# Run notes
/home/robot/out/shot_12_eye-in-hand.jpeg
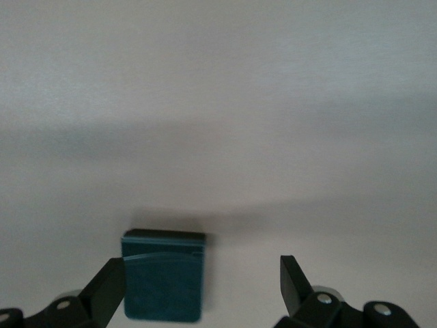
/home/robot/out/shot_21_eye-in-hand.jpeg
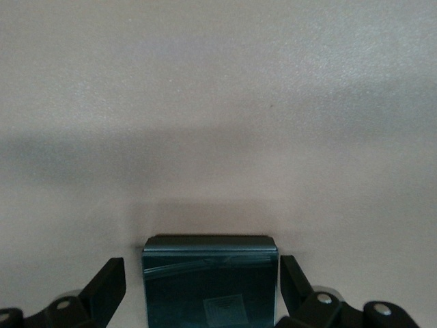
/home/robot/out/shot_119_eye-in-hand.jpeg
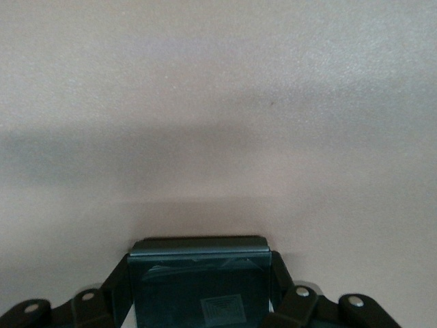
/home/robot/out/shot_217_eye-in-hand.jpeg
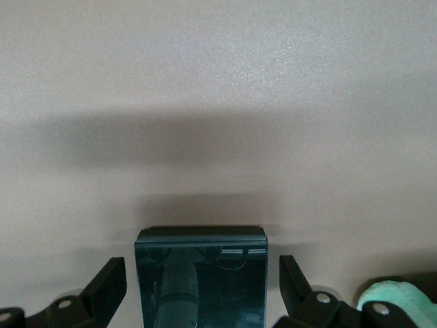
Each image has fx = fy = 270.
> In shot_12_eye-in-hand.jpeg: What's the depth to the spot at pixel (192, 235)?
22.9 centimeters.
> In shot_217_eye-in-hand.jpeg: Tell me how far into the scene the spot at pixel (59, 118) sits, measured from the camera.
13.9 centimeters.
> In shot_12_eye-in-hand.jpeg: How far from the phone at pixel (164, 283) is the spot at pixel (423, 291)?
23.5 centimeters.
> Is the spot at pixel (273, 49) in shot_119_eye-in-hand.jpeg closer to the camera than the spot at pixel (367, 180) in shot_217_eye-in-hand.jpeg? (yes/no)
Yes.
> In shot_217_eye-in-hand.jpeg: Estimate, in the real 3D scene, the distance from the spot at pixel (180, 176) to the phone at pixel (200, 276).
5.5 centimeters.
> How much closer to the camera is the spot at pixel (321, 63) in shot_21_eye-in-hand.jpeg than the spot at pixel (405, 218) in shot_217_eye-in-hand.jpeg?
2.3 centimeters.
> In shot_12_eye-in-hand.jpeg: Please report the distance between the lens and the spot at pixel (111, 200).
22.9 centimeters.
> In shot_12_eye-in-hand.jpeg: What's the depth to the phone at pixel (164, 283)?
22.7 centimeters.
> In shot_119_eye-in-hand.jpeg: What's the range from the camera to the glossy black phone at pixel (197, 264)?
13.1 centimeters.
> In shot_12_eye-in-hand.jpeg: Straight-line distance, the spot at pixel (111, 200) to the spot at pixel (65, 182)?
4.2 centimeters.
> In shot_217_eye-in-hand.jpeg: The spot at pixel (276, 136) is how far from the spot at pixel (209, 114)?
3.8 centimeters.
